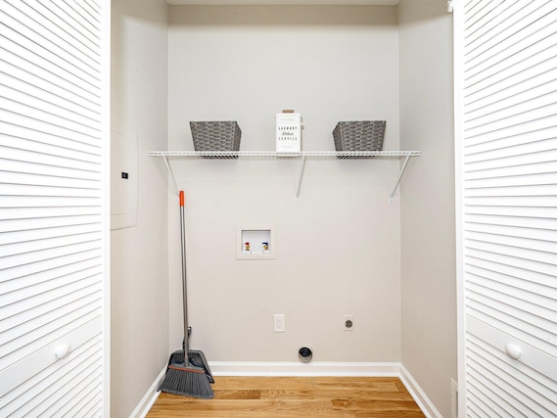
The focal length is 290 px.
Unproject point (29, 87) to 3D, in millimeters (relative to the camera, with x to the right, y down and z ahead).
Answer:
(-580, -283, 688)

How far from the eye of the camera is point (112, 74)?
136 centimetres

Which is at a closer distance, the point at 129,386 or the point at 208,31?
the point at 129,386

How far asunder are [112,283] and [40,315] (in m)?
0.65

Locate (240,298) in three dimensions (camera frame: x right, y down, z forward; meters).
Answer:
(-0.26, 0.61, 1.98)

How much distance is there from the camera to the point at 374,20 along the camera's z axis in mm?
1974

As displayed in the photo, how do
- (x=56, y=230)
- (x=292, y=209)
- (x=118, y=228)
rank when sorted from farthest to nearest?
(x=292, y=209)
(x=118, y=228)
(x=56, y=230)

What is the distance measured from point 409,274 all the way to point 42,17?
2.01 metres

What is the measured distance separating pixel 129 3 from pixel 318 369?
2.43 m

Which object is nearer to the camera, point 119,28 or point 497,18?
point 497,18

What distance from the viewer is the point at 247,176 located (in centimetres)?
197

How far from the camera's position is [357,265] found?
1971 mm

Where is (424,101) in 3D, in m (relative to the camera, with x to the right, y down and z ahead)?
(0.83, -0.61, 1.64)

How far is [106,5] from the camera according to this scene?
3.10 feet

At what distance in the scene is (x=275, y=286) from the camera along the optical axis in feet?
6.50

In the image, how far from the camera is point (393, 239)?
1.97m

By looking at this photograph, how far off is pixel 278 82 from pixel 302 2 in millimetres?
552

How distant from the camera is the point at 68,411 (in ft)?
2.66

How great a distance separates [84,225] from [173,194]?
113 cm

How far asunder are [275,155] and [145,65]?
898 mm

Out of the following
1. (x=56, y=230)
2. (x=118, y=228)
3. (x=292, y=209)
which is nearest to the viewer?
(x=56, y=230)

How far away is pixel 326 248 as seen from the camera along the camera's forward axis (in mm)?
1977

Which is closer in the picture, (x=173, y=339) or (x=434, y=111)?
(x=434, y=111)
